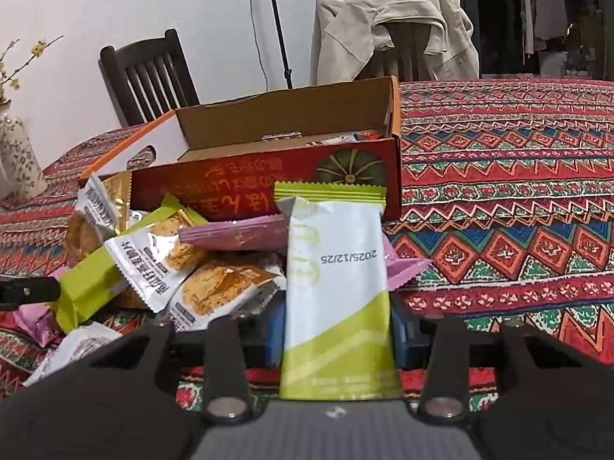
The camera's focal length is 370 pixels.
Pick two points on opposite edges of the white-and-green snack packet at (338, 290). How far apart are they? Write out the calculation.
True size ≈ 3.4 cm
Edge pixels: (287, 292), (386, 289)
Size in the image = √((386 - 287)² + (292 - 289)²) = 99 px
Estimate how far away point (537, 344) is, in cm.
7.6
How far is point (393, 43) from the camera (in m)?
1.16
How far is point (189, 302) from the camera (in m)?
0.22
